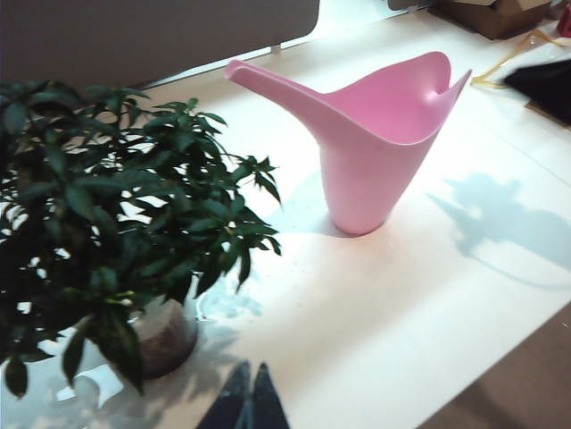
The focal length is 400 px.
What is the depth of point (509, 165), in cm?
68.9
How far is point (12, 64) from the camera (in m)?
0.62
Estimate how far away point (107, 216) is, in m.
0.20
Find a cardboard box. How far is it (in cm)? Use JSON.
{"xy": [500, 13], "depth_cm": 91.8}
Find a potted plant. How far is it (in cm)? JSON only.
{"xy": [115, 214], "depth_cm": 21.6}
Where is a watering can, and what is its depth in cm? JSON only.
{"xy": [365, 170], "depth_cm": 45.7}
